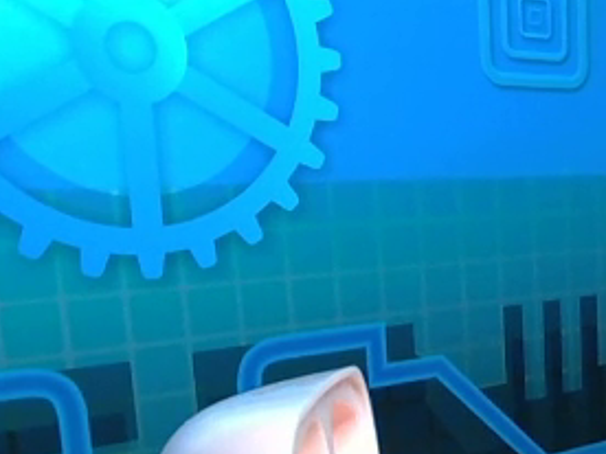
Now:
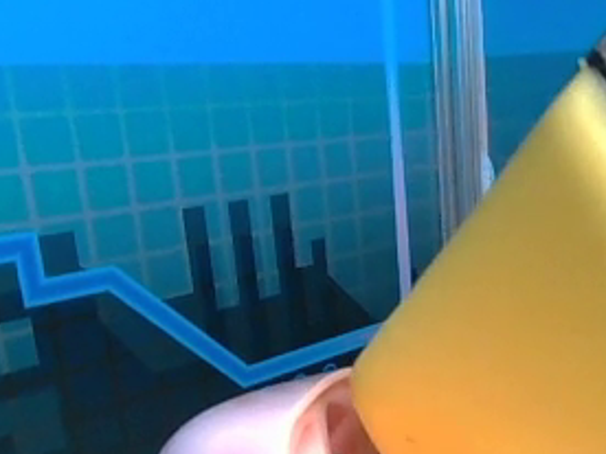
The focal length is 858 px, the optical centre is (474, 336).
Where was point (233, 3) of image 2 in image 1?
[561, 123]
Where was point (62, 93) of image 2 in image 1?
[416, 204]
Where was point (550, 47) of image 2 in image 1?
out of view
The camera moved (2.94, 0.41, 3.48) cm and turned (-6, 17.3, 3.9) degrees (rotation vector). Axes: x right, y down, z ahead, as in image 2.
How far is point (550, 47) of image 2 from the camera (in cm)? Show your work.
In image 1: out of view, so can't triangulate
Depth by eye ≈ 80.2 cm
